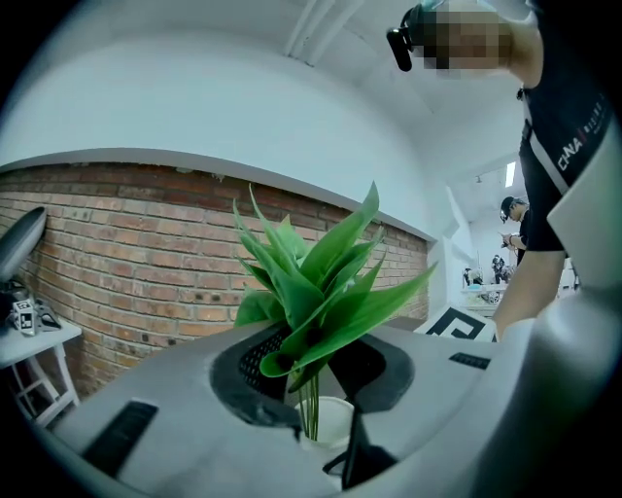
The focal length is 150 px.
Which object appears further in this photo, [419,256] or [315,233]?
[419,256]

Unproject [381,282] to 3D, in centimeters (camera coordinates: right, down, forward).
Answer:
(47.4, 24.6, 91.8)

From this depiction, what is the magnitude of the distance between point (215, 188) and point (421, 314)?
74.29 inches

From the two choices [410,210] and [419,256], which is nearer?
[410,210]

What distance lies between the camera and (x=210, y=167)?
450 mm

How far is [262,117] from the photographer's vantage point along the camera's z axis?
52.2 centimetres

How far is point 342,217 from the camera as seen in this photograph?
82.5 cm

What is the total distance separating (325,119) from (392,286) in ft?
3.952

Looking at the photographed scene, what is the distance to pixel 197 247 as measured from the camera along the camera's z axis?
1.515ft

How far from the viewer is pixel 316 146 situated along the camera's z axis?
25.15 inches

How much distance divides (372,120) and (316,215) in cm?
119.7

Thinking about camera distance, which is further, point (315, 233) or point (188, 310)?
point (315, 233)

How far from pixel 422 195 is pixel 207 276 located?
6.003 ft

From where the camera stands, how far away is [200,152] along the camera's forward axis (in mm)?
380

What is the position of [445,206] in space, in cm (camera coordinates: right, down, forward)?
(146.2, -43.0, 123.5)

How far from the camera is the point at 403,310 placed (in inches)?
40.27

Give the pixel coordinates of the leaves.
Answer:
(312, 291)

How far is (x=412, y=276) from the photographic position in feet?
3.791
